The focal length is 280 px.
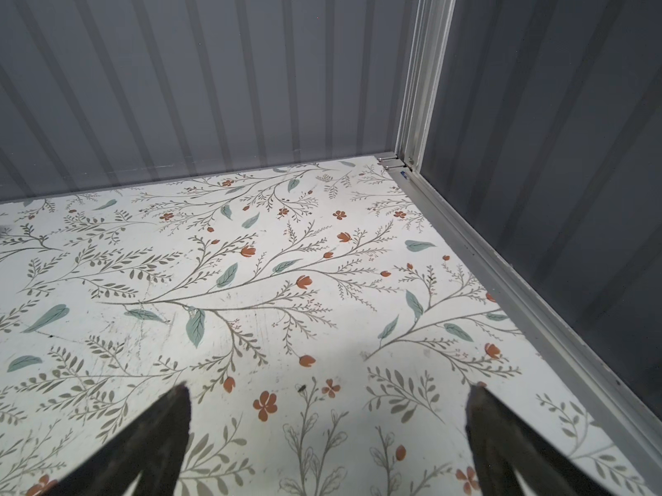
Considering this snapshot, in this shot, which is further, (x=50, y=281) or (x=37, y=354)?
(x=50, y=281)

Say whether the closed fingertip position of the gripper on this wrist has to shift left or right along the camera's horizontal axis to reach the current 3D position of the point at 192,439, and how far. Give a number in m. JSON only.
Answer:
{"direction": "left", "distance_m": 0.086}

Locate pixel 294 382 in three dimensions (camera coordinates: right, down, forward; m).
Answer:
(-0.026, 0.091, 0.203)

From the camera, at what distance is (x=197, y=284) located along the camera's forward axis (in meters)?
0.267

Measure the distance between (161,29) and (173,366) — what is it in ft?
1.194

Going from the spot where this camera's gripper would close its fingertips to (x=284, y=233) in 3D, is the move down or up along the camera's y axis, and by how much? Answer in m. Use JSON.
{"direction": "up", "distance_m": 0.064}

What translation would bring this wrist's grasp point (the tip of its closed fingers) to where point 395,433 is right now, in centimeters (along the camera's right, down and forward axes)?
(4.3, 6.3, 8.5)

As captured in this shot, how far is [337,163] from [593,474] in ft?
1.307

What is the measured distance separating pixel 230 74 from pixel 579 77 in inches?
15.29

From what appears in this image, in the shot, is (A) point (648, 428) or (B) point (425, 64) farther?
(B) point (425, 64)

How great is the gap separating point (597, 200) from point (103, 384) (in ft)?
1.367

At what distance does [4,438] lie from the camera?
0.583 ft

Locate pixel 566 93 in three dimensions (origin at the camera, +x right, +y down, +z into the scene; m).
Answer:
(0.214, -0.132, 0.251)

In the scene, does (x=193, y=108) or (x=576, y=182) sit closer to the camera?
(x=576, y=182)

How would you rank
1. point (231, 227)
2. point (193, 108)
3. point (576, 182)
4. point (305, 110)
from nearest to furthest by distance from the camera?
point (576, 182) → point (231, 227) → point (193, 108) → point (305, 110)

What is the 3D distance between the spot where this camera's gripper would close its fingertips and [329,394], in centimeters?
11.2

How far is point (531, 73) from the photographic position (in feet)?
0.912

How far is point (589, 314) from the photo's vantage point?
10.30 inches

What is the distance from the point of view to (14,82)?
12.81 inches

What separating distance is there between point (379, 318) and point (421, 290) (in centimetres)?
5.2

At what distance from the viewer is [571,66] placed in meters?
0.242

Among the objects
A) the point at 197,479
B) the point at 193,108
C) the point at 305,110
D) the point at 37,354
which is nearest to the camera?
the point at 197,479

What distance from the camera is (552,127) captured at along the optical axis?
26.7 centimetres

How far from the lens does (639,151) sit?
8.26 inches

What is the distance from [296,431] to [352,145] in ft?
1.386

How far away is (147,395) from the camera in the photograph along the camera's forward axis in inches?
7.74

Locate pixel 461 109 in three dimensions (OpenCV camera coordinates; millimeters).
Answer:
(180, -179, 380)
